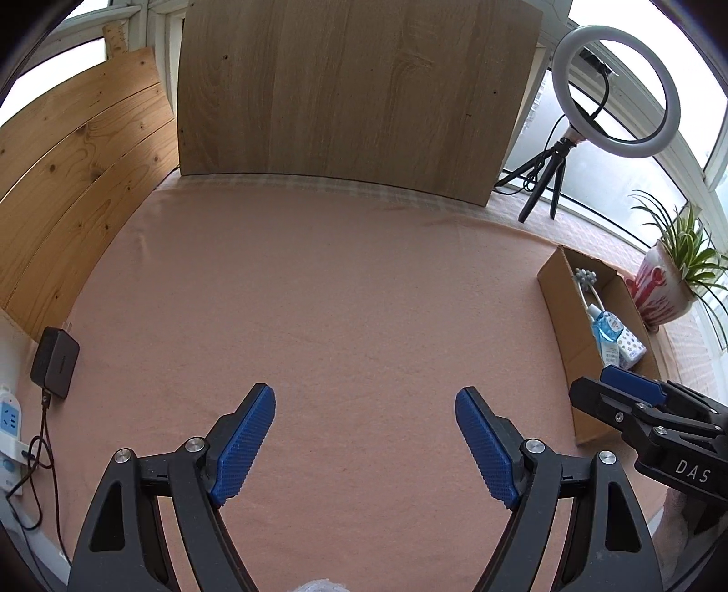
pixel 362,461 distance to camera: 195 millimeters
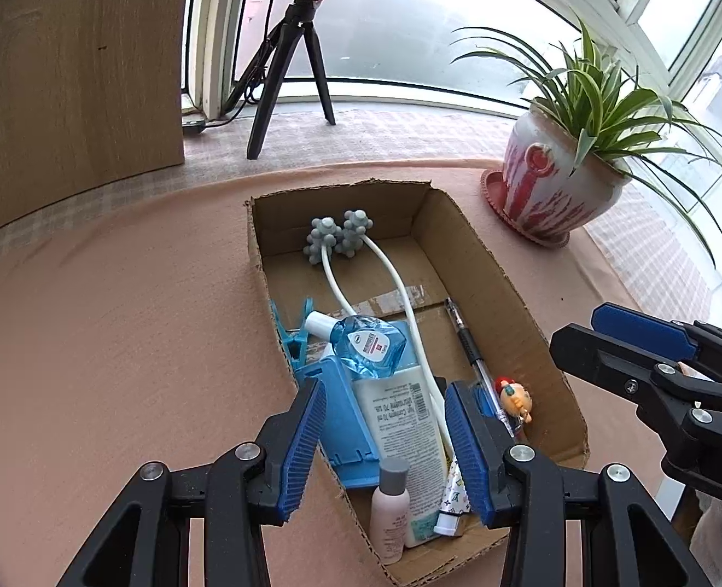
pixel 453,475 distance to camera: 174 millimeters
